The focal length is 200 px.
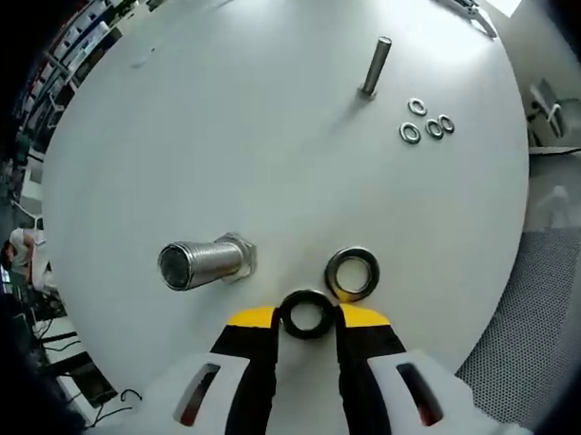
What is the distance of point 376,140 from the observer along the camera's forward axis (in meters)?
0.134

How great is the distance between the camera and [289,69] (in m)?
0.150

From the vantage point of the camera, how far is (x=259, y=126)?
14.4 centimetres

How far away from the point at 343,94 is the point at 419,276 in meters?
0.156

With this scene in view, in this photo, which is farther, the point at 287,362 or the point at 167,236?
the point at 167,236

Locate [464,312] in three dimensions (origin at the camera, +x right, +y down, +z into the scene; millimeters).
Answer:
(146, 82, 108)

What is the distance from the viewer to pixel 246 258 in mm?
121

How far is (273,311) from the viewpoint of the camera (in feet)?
0.333

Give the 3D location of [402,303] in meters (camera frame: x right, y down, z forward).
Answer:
(0.078, 0.061, 0.117)

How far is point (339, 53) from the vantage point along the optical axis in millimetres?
149

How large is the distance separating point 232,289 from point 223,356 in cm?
7.1

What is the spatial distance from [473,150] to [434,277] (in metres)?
0.129

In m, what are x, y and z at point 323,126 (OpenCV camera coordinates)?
(0.024, -0.068, 0.139)

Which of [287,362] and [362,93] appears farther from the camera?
[362,93]

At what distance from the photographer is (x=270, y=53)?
6.16 inches

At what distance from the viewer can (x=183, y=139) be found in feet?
0.494

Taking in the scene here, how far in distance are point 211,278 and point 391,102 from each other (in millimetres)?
184

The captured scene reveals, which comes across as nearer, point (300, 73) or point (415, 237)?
point (415, 237)

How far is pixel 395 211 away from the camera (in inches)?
4.96

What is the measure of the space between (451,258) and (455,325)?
61mm

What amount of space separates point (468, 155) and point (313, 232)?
0.532 feet
